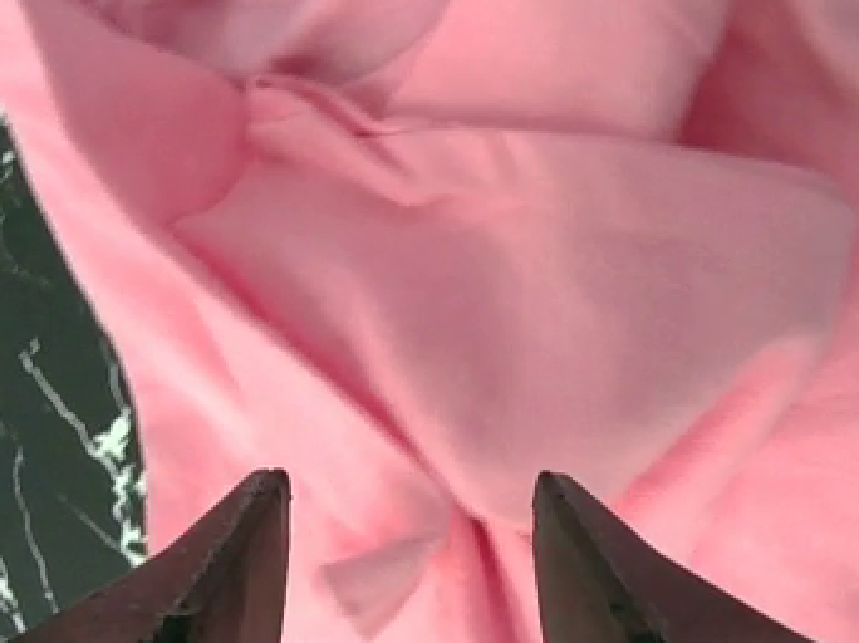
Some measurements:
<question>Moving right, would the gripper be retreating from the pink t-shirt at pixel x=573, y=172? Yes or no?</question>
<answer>No.</answer>
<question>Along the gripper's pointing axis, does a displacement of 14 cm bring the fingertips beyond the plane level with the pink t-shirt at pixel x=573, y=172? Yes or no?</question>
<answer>Yes.</answer>
